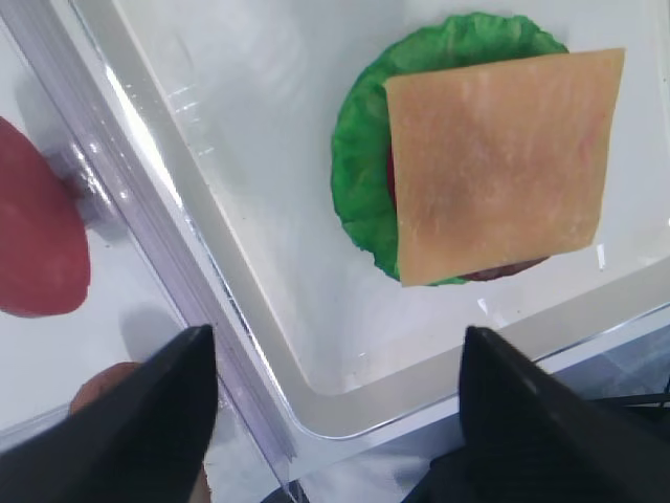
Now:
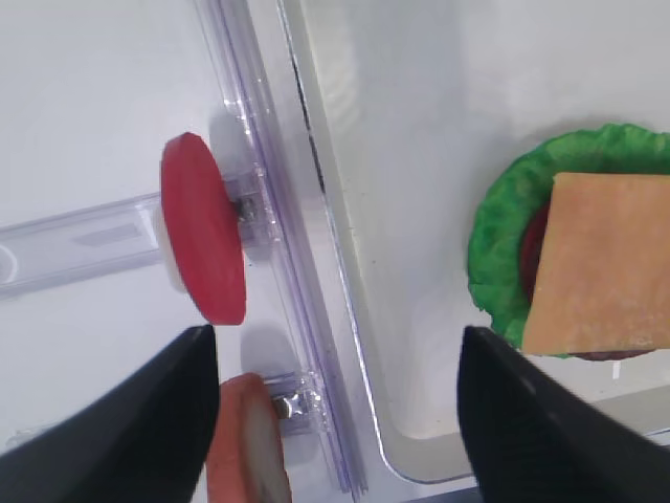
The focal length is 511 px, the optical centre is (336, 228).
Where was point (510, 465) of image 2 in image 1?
on the gripper
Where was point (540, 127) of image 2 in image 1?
[390, 35]
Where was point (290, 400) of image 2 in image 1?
hidden
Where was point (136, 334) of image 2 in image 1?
[1, 342]
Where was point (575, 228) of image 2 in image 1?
[422, 140]
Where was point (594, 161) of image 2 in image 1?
[445, 62]
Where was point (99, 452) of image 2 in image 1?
on the gripper
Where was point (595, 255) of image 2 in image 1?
[452, 165]
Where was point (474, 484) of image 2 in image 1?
[408, 429]
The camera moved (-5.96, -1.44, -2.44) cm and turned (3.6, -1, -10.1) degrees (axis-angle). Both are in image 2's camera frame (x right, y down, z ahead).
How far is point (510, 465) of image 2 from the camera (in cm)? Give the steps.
In image 1: it moves with the camera, so can't triangulate
Depth by eye ~ 9.0 cm
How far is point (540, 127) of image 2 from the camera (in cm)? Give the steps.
In image 1: (390, 35)
Lens distortion: small
Corrected for the turn = (390, 35) rotated by (-3.6, 1, 10.1) degrees = (427, 83)
Shift in x = 427 - 540 = -113 px
Pixels from centre = 427 - 336 = 91 px
Depth = (focal length * move right - pixels from centre * move ahead) / shift = (511 * (-5.96) - 91 * (-2.44)) / (-113) = (-3045.56 - (-222.04)) / (-113) = -2823.52 / (-113) = 25.0 cm
